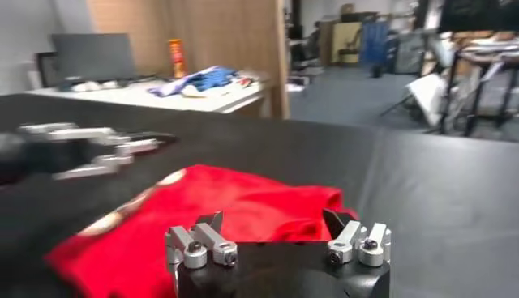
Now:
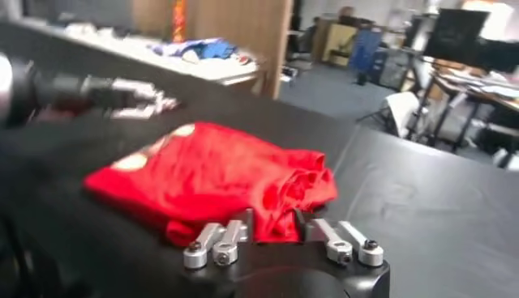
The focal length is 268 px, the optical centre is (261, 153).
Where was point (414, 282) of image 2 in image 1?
out of view
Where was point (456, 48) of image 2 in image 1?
[475, 16]
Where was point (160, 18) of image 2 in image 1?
[159, 60]
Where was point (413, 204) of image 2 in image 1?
[478, 230]
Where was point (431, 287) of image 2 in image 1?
out of view
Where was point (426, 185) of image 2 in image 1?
[488, 196]
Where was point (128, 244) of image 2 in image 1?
out of view
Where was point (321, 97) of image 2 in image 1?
[338, 99]
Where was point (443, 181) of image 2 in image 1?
[509, 185]
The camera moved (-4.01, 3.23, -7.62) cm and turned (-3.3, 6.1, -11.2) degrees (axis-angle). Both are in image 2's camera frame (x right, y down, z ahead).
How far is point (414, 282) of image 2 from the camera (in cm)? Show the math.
Same point in image 1: out of view, so can't triangulate
Depth ≈ 26.9 cm
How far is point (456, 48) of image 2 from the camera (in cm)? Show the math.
Same point in image 1: (475, 16)
Lens distortion: small
Without the rotation = (475, 16) rotated by (3.3, -6.1, 11.2) degrees = (459, 48)
Shift in x = 459 − 456 = 3 px, too small to triangulate
Depth ≈ 185.7 cm
